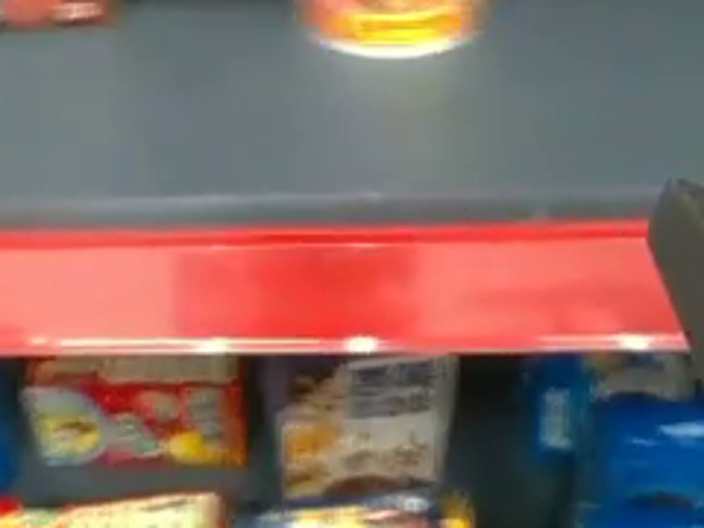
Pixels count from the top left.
Taking depth into account, what's the distance between point 415,500 and point 365,110, in m? Use a full sentence. Answer: Measured in 3D, the distance from point 415,500 to point 365,110 is 0.256 metres.
Out of point 415,500 and point 503,209, which one is the farther away? Use a full sentence. Answer: Seen from the camera, of point 415,500 and point 503,209 the further one is point 415,500.
Does point 203,497 or point 306,236 sit farther from the camera? Use a full sentence. Answer: Of point 203,497 and point 306,236, the one with the larger depth is point 203,497.
Compute the depth of point 253,324 in camera coordinates. Give it in m. Use a full sentence. Answer: Point 253,324 appears at a camera distance of 0.299 metres.
